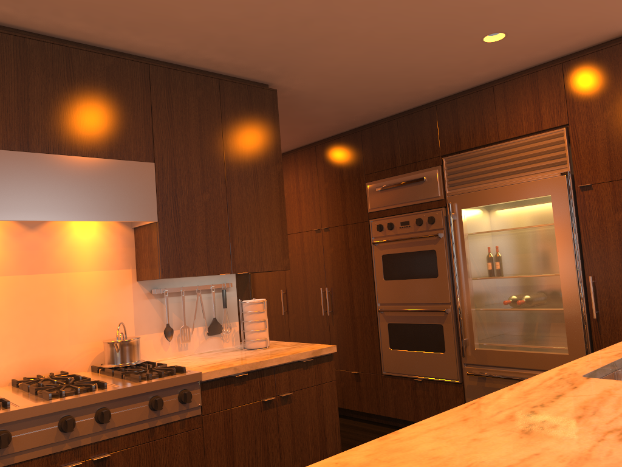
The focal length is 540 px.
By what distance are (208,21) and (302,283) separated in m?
3.09

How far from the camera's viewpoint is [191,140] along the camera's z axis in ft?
10.0

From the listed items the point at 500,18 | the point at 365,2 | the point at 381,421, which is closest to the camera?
the point at 365,2

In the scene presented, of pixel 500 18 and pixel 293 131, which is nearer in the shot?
pixel 500 18

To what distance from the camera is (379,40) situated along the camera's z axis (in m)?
2.98

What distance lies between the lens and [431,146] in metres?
4.14

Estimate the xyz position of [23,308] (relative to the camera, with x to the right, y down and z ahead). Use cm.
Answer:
(-143, 37, 267)

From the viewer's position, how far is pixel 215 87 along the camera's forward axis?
3.20 meters

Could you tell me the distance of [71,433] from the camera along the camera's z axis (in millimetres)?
2144

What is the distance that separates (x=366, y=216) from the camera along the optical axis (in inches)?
183

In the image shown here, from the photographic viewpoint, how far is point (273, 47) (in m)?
2.97

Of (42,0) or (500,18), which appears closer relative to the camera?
(42,0)

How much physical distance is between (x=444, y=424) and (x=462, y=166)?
2.80 m

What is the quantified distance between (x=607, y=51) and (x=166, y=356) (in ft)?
10.4

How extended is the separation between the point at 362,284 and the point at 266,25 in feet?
8.44

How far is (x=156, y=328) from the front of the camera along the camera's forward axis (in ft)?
10.2

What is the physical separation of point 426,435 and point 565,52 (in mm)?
2906

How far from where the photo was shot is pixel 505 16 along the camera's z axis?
280 cm

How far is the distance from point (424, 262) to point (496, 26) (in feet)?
6.08

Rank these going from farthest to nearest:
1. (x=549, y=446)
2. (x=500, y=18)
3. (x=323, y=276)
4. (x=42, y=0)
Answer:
(x=323, y=276)
(x=500, y=18)
(x=42, y=0)
(x=549, y=446)

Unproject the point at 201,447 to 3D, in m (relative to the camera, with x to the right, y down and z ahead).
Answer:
(-0.51, 1.00, 2.52)

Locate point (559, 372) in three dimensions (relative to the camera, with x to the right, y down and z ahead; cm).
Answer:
(91, 51, 196)

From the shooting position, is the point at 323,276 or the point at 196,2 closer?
the point at 196,2
